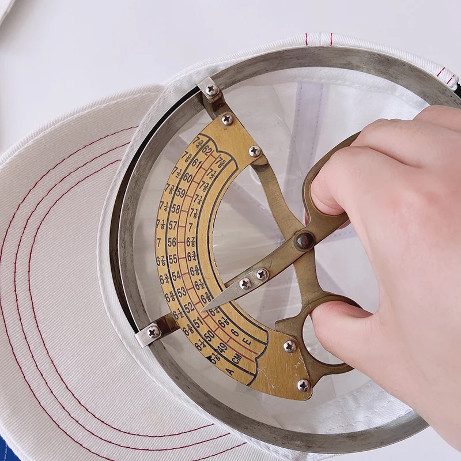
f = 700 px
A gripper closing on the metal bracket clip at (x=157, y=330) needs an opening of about 0.7 cm.
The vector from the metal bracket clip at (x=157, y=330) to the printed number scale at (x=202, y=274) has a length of 3.3 cm.
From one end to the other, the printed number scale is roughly 12.9 cm.
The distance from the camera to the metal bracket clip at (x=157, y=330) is 29.6 cm.
